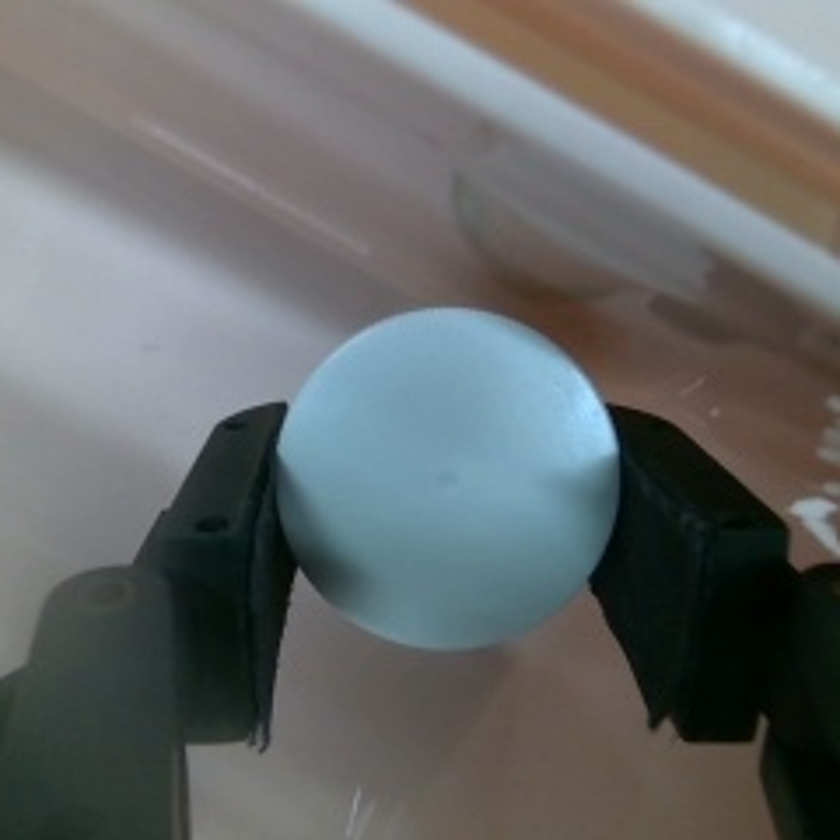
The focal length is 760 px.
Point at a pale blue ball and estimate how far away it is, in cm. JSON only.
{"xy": [442, 477], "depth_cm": 8.6}
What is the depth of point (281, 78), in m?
0.165
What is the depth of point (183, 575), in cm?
7.1
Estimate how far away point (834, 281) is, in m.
0.048
